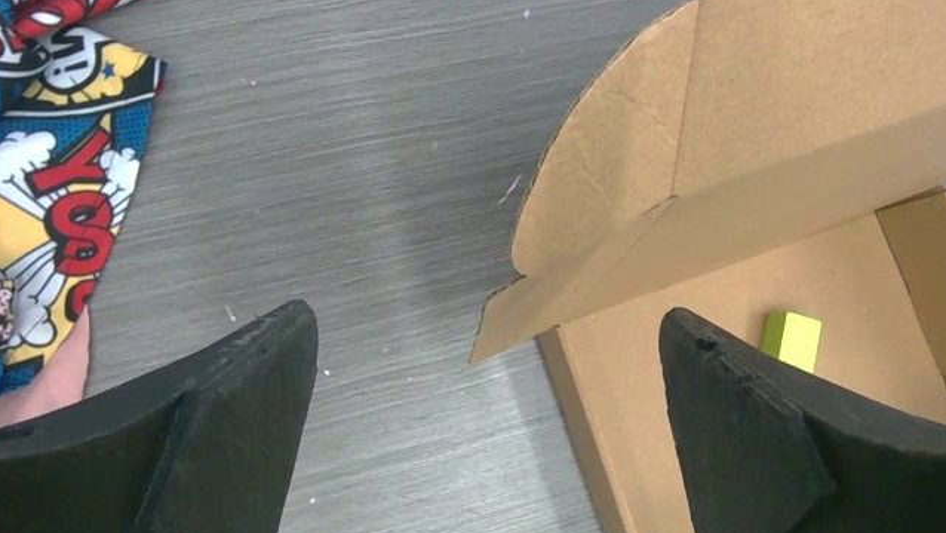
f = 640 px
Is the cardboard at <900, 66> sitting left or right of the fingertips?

right

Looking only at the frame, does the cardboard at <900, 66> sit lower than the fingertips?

no

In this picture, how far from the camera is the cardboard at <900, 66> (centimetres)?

16.5

